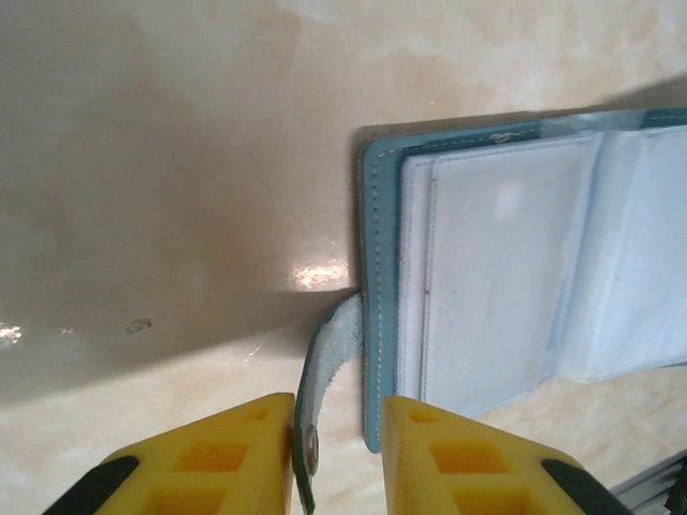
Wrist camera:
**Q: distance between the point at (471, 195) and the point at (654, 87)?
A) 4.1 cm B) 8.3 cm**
B

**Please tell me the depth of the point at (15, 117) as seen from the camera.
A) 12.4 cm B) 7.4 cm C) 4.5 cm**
B

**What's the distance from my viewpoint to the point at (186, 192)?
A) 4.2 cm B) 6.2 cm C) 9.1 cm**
C

